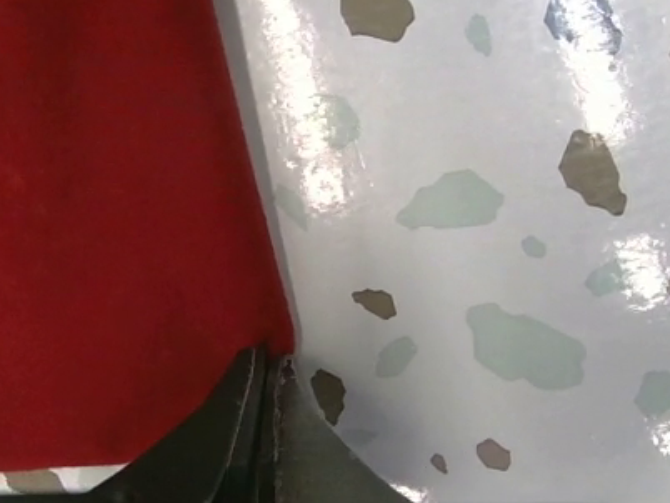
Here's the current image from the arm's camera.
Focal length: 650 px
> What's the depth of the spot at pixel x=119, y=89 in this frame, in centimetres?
The depth is 13.8 centimetres.
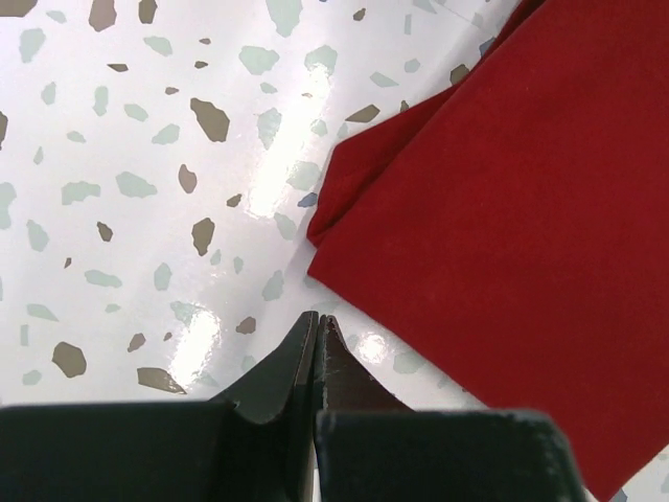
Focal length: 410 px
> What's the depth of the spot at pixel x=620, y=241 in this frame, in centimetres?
The depth is 22.7 centimetres.
